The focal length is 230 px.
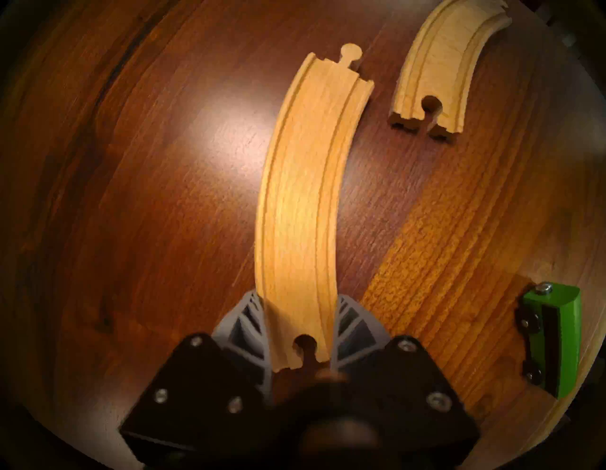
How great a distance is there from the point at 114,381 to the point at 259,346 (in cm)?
13.5

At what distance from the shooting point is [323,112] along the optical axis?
112 mm

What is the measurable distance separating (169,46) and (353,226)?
17.0cm

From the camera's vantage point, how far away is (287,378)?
0.124 metres

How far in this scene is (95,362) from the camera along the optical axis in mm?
129

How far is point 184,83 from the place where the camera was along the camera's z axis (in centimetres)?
12.7

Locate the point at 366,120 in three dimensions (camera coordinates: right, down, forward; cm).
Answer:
(3.6, -6.5, 12.4)

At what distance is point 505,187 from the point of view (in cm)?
12.0

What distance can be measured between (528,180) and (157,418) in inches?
8.23

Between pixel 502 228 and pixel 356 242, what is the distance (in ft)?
0.292

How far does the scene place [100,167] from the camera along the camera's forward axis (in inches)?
5.08

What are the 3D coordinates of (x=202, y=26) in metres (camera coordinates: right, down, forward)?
(-0.067, -0.141, 0.127)

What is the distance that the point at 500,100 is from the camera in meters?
0.121

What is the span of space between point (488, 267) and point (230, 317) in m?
0.142

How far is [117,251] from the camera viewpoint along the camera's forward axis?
12.8 cm

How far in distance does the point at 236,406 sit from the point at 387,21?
0.208 metres

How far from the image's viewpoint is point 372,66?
12.4 centimetres

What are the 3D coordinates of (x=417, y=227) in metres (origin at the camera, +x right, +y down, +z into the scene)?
(0.063, -0.005, 0.122)
